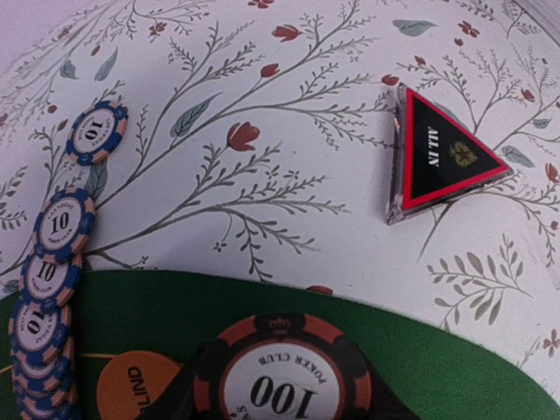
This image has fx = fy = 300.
- What's the range from the camera to the spot at pixel (188,127) in millimeters?
- 133 mm
- How far is the spot at pixel (504,304) located from the spot at pixel (75,183) in millimeters?
- 209 mm
- Could you estimate how far the spot at pixel (504,304) is from the camera in millimeters?
- 96 mm
